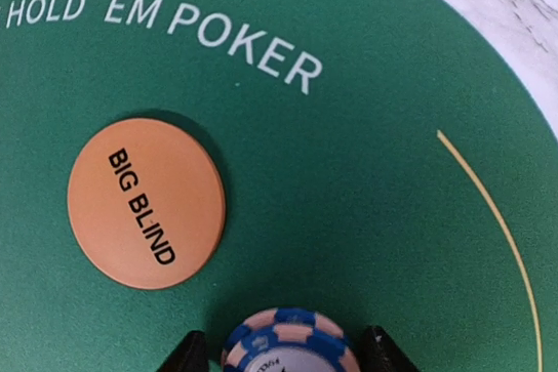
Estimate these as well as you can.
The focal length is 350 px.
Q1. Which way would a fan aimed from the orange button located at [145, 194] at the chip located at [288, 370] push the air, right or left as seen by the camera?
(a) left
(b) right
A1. (b)

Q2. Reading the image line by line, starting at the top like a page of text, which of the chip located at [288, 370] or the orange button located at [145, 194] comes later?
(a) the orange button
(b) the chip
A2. (b)

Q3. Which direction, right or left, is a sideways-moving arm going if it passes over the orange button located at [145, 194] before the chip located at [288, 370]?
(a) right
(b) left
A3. (a)

